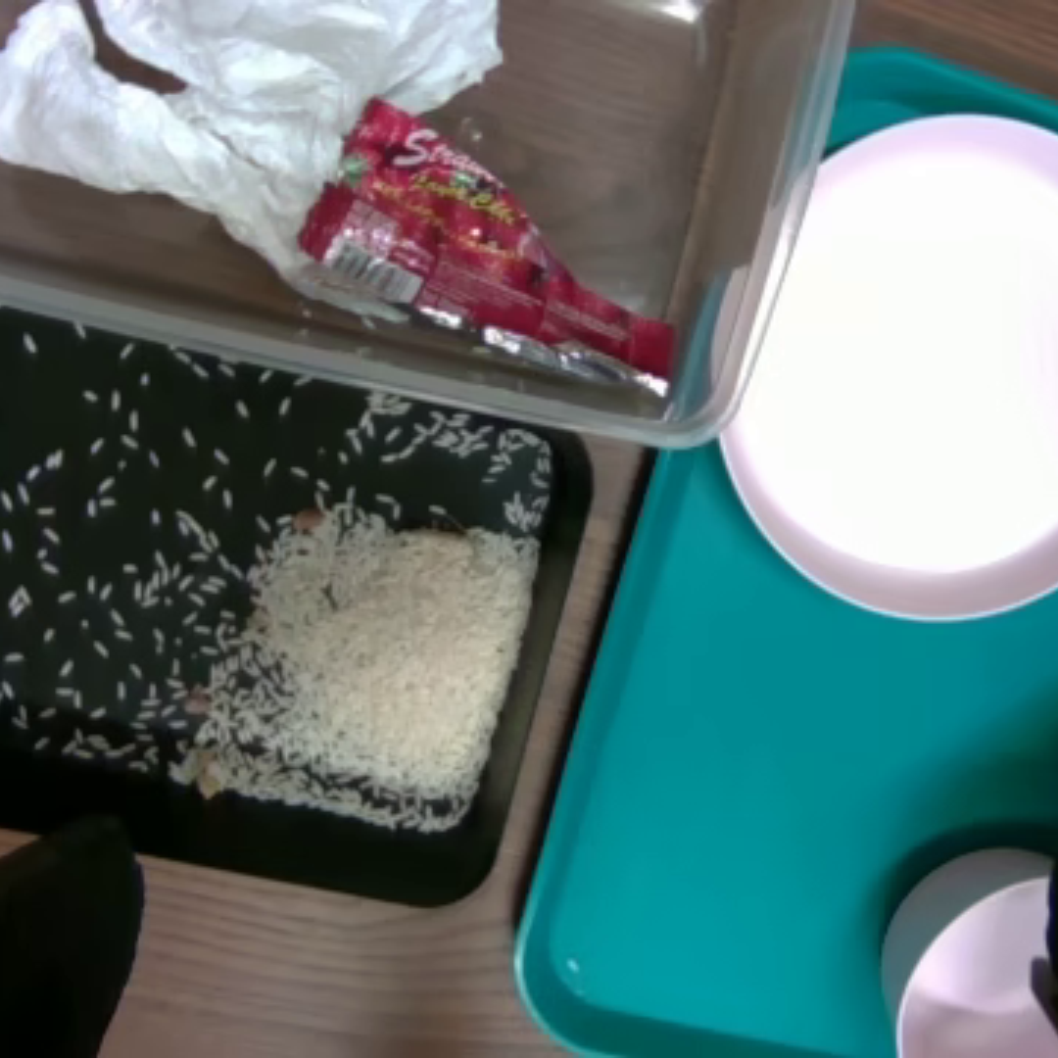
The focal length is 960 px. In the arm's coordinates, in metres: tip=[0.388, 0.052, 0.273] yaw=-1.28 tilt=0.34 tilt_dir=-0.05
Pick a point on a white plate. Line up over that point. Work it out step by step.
White plate: at (959, 371)
Where the gripper would land: (512, 519)
Offset right in the picture ~ 0.174 m
Offset up in the picture ~ 0.059 m
Picture right, in the arm's axes = (cos(yaw), sin(yaw)) = (cos(-1.28), sin(-1.28)) = (0.287, -0.958)
Picture up, in the arm's axes = (-sin(yaw), cos(yaw)) = (0.958, 0.287)
Move = offset right * picture right + offset up * picture up = 0.174 * (0.287, -0.958) + 0.059 * (0.958, 0.287) = (0.106, -0.150) m
Target = tip + move = (0.388, 0.052) + (0.106, -0.150) = (0.494, -0.098) m
Length of the move = sqrt(0.106**2 + (-0.150)**2) = 0.184 m
Lined up before the move (within 0.02 m)? 0.184 >= 0.02, so no
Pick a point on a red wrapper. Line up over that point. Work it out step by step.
Red wrapper: at (480, 251)
Where the gripper would land: (512, 519)
Offset right in the picture ~ -0.011 m
Offset up in the picture ~ 0.096 m
Picture right, in the arm's axes = (cos(yaw), sin(yaw)) = (cos(-1.28), sin(-1.28)) = (0.287, -0.958)
Picture up, in the arm's axes = (-sin(yaw), cos(yaw)) = (0.958, 0.287)
Move = offset right * picture right + offset up * picture up = -0.011 * (0.287, -0.958) + 0.096 * (0.958, 0.287) = (0.089, 0.038) m
Target = tip + move = (0.388, 0.052) + (0.089, 0.038) = (0.477, 0.090) m
Length of the move = sqrt(0.089**2 + 0.038**2) = 0.097 m
Lined up before the move (within 0.02 m)? 0.097 >= 0.02, so no
